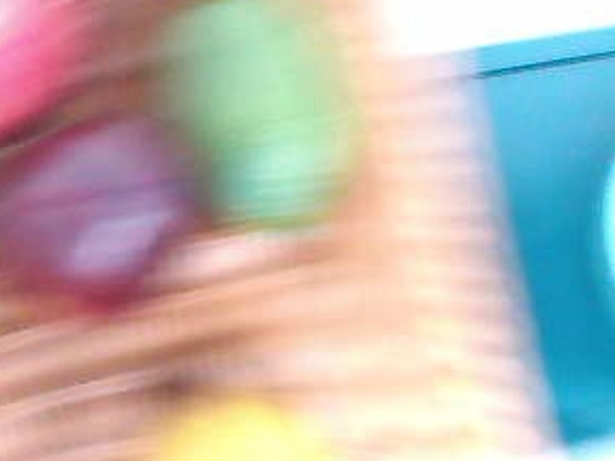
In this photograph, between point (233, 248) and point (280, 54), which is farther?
point (233, 248)

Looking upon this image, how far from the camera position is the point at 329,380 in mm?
342

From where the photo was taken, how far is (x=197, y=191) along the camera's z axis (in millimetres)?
320

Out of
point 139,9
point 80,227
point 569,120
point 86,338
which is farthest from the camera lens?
point 569,120

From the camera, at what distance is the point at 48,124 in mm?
351

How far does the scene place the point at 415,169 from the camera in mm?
311

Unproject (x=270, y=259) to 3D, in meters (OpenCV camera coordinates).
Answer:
(-0.014, 0.011, 0.356)

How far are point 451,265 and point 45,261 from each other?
122mm

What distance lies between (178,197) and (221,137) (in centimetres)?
2.4

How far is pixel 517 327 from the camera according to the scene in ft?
1.202

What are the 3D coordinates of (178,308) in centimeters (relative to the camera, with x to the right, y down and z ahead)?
(-4.6, 2.8, 34.7)

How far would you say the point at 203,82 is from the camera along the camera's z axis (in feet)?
1.031

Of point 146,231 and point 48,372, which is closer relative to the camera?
point 146,231

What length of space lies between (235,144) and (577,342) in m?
0.155

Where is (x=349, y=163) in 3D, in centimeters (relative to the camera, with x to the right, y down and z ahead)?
(1.4, -2.2, 32.5)

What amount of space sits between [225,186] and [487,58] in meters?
0.143

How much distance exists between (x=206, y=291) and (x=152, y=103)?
68 millimetres

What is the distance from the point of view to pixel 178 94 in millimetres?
315

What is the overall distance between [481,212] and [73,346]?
0.528 ft

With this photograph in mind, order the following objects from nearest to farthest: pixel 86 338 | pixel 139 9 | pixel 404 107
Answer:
pixel 404 107 < pixel 86 338 < pixel 139 9

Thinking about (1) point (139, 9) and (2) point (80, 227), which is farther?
(1) point (139, 9)

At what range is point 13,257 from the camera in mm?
296

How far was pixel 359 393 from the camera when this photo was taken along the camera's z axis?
0.330m
